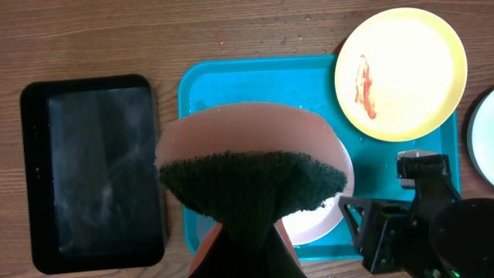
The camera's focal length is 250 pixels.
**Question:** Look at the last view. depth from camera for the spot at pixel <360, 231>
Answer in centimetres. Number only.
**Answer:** 28.6

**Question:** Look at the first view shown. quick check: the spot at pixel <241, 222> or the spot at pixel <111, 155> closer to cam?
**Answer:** spot at pixel <241, 222>

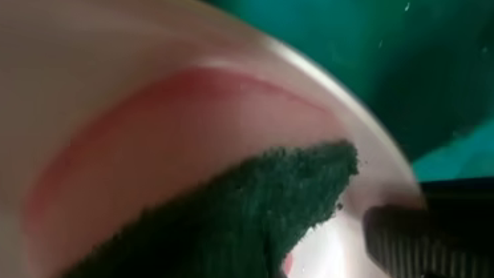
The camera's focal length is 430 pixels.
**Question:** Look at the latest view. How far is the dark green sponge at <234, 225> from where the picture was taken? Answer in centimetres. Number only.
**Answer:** 8.1

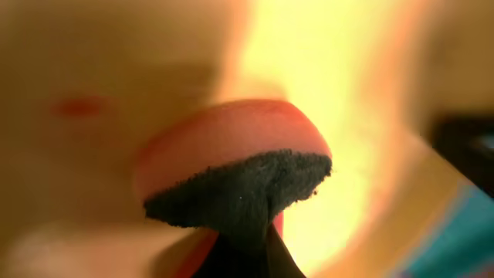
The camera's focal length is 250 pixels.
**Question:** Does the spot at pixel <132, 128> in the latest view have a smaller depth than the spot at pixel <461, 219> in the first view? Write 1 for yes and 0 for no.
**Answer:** 1

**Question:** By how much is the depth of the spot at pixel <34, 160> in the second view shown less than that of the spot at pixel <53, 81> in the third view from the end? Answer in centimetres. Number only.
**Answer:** 27.5

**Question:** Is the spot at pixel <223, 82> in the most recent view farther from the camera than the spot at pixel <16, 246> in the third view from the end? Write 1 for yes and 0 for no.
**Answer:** 0

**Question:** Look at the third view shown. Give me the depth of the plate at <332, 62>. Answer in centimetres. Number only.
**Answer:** 9.0

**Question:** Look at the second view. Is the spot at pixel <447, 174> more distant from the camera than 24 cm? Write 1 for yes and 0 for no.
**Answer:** 0

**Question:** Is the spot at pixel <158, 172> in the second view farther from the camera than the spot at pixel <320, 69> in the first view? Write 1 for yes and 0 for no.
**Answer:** 0

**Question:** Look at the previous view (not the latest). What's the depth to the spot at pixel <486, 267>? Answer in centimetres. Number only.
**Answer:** 6.8

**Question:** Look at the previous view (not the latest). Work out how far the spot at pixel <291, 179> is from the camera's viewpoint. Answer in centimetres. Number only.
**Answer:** 8.5

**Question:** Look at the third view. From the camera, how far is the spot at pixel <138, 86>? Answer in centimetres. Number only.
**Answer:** 7.4

